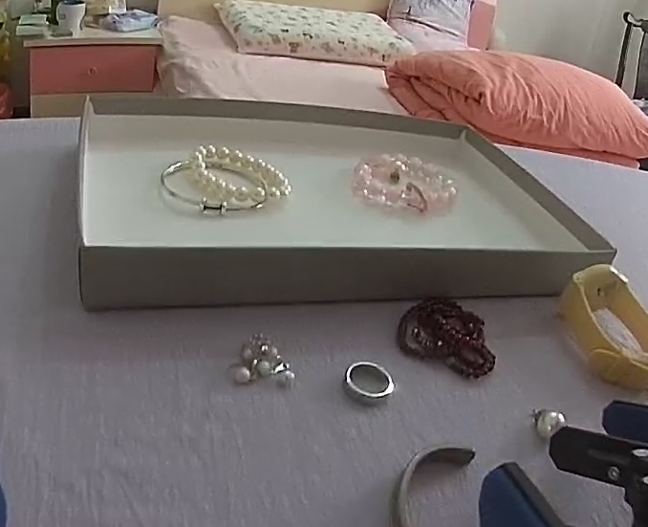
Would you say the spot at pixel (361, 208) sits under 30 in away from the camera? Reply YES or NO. YES
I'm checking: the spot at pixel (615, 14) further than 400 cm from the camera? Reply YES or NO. NO
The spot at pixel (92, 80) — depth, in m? about 1.808 m
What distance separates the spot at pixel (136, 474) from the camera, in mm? about 189 mm
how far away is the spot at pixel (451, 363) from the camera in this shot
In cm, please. about 27.8 cm
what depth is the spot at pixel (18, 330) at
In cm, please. about 23.3 cm
